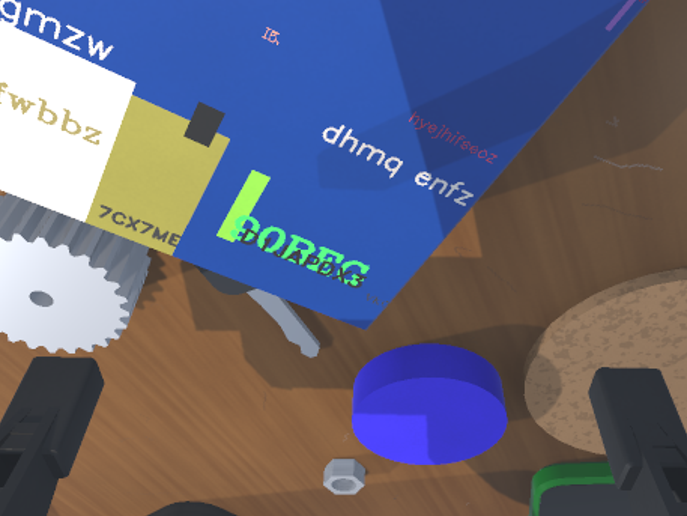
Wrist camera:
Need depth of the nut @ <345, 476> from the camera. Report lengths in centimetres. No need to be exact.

About 24 cm

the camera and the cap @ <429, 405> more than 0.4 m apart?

Nope

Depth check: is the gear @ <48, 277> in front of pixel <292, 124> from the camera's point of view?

Nope

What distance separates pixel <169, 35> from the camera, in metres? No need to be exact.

About 0.10 m

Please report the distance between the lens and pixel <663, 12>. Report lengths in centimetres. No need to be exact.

About 13 cm

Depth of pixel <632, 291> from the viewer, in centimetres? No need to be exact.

About 17 cm

